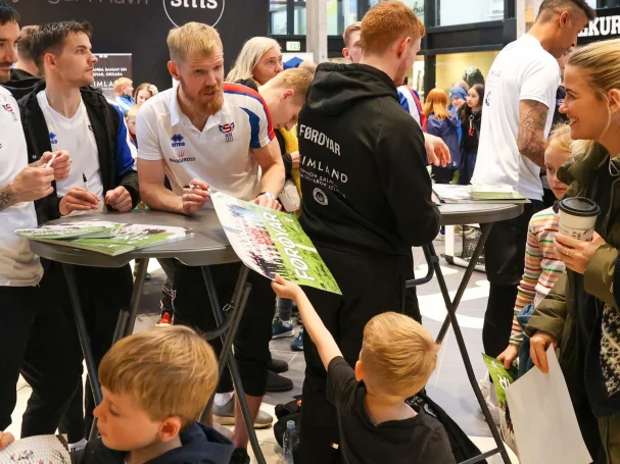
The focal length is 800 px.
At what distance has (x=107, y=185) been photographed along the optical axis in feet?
10.1

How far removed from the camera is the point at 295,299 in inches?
86.7

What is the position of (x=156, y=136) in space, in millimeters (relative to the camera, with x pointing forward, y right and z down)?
(3048, -586, -367)

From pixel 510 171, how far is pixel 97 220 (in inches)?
83.5

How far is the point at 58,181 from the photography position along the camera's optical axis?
2.98 metres

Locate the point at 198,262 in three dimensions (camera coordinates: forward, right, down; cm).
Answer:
(226, -32, 9)

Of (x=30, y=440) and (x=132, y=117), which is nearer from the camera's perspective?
(x=30, y=440)

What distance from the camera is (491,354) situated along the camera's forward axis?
158 inches

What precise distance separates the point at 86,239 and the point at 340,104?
2.99 feet

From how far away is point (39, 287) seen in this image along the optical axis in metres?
2.74

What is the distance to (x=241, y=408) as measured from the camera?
3027 millimetres

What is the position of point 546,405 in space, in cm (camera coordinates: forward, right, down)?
(226, 67, 49)

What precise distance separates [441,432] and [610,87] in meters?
0.98

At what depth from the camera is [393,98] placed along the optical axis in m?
2.61

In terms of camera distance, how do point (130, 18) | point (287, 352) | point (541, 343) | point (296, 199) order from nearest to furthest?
point (541, 343) < point (296, 199) < point (287, 352) < point (130, 18)

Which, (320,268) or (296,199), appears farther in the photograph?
(296,199)

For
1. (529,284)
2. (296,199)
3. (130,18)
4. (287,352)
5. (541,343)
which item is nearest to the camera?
(541,343)

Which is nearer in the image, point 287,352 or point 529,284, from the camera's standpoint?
point 529,284

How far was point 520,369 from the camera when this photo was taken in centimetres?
242

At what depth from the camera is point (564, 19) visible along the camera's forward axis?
386cm

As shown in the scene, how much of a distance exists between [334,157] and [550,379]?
0.97 metres

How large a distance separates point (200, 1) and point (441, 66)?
28.4 ft

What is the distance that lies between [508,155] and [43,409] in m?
2.42
